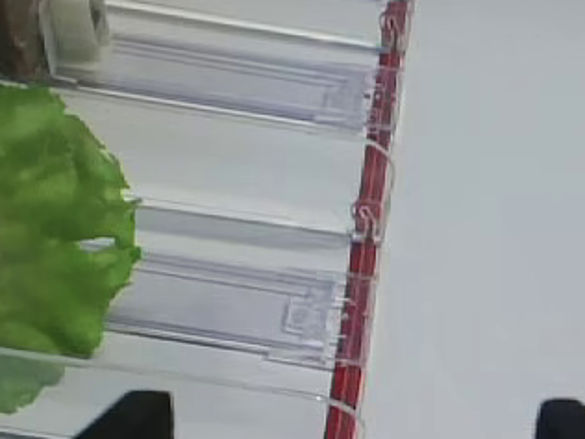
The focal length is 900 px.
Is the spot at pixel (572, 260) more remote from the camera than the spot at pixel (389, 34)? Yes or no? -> No.
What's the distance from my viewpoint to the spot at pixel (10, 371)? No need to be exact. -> About 0.31 m.
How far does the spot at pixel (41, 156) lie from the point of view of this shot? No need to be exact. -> Depth: 0.28 m.
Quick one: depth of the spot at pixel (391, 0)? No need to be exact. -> Around 0.46 m.
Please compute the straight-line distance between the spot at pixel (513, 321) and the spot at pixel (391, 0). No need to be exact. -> Somewhere around 0.19 m.
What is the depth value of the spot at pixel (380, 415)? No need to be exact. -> The depth is 0.32 m.
